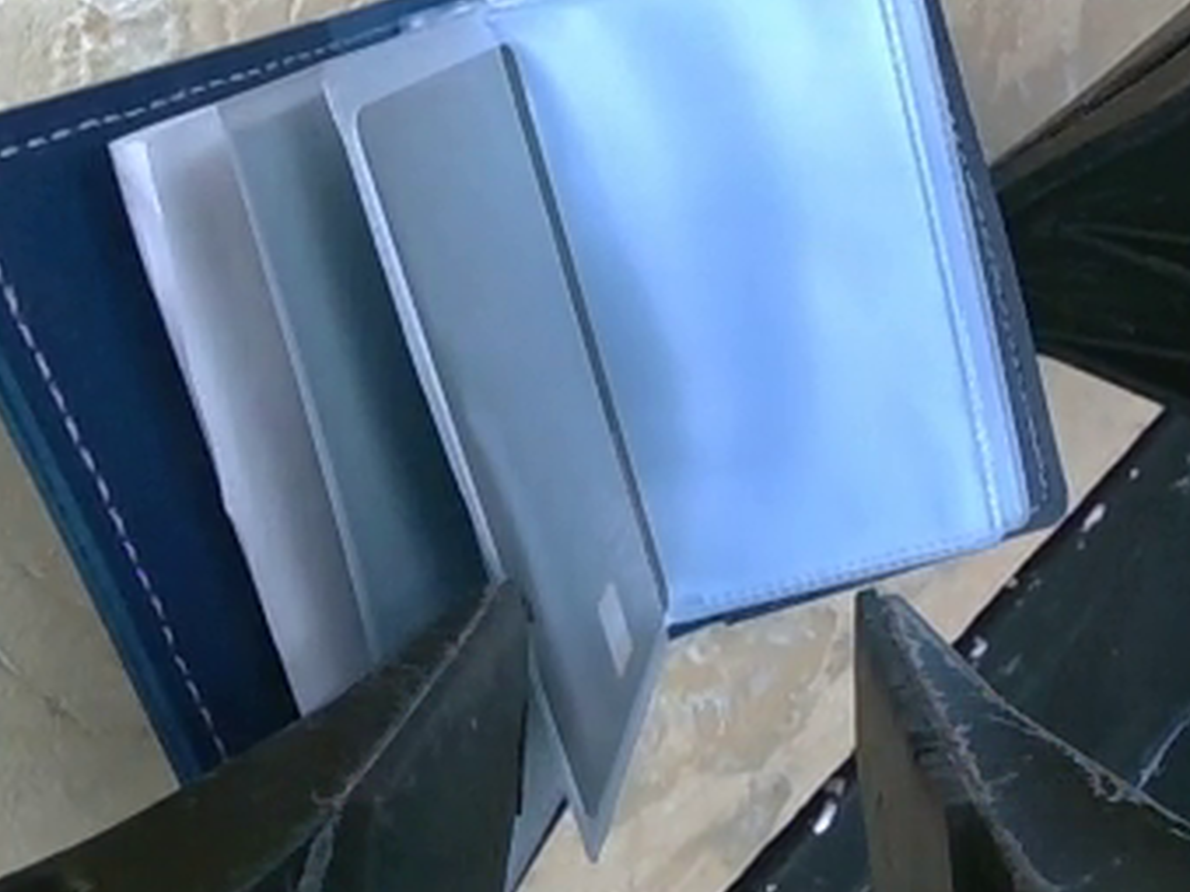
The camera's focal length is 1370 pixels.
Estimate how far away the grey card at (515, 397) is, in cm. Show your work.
Real size ≈ 8.5 cm
Edges: (425, 79), (622, 769)
Size in the image = √((622 − 425)² + (769 − 79)²) = 718 px
Distance from the camera = focal length × real size ÷ size in the image = 1370 × 8.5 ÷ 718 = 16.2 cm
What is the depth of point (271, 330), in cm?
13.3
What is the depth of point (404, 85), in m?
0.149
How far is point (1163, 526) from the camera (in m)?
0.305
